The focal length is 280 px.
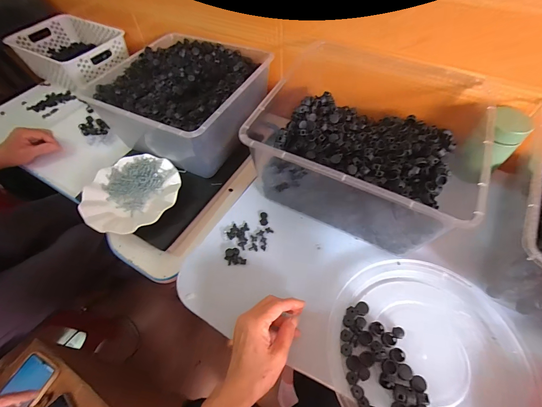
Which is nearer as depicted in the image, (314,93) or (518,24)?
(518,24)

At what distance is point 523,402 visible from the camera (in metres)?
0.310

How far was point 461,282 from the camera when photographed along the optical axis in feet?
1.264

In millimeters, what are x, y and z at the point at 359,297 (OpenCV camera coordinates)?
(121, 128, 381)

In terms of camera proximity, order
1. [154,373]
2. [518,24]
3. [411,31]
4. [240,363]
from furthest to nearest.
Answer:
[154,373], [411,31], [518,24], [240,363]

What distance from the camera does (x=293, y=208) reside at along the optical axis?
0.462 metres

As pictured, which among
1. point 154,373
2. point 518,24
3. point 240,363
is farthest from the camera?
point 154,373

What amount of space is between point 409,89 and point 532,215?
301 mm

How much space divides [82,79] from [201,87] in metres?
0.393

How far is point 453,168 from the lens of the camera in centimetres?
48.8

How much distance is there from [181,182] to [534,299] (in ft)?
1.860

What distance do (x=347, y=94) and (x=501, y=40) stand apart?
240 millimetres

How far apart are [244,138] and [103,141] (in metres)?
0.494

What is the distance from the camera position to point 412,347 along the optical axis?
34.8cm

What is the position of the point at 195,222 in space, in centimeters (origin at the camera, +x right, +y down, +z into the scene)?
(-14.5, 3.7, 53.0)

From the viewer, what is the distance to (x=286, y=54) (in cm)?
58.3

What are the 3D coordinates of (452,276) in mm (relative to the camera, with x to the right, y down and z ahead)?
(255, 103, 390)

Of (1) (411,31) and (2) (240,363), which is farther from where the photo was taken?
(1) (411,31)

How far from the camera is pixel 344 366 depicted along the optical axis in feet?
1.096

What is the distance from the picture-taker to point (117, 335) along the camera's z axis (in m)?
0.953

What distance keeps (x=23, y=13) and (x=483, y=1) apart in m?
1.353

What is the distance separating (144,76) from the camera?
60.4 cm
